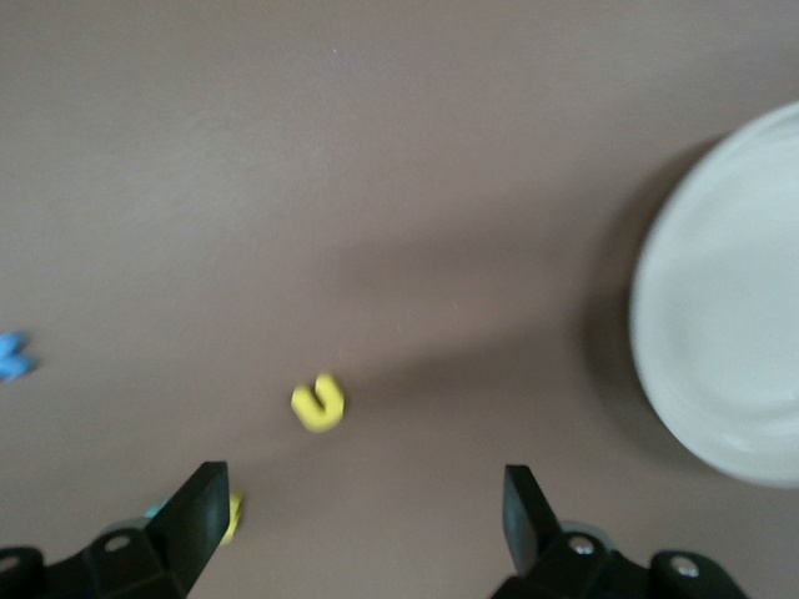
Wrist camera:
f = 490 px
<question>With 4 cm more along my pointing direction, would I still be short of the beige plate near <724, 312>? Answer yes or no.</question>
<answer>Yes</answer>
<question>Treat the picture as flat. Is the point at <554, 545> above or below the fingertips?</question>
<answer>Below</answer>
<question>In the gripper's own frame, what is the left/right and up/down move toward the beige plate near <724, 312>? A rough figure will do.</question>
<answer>19 cm to the right, then 4 cm up</answer>
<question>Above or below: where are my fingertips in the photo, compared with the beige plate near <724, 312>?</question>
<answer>Below</answer>
